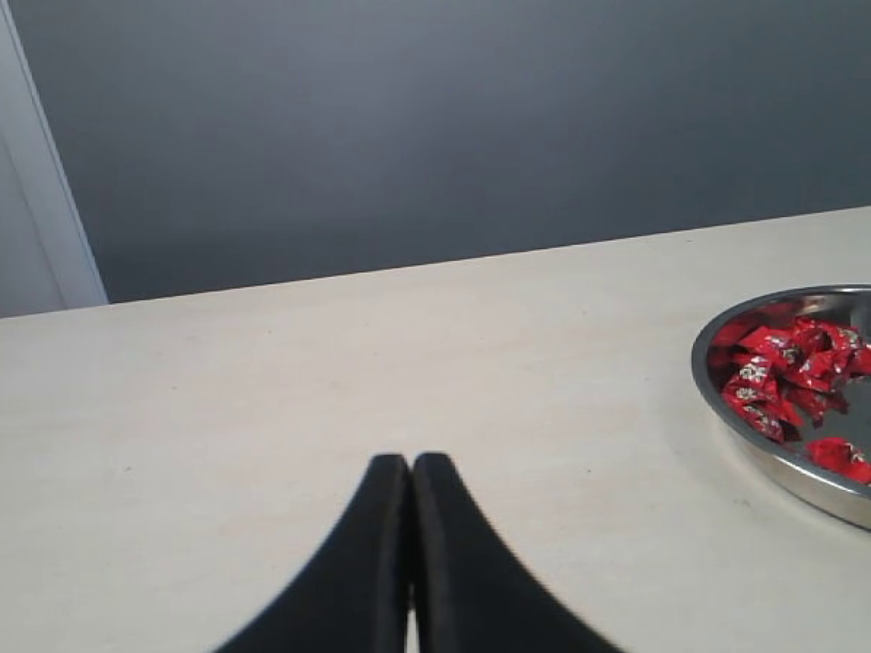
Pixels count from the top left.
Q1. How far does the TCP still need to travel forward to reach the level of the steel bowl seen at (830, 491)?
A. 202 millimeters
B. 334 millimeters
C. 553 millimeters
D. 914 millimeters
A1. A. 202 millimeters

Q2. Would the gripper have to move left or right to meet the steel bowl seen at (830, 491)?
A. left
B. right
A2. B. right

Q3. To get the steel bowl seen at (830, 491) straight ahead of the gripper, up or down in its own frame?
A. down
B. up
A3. A. down

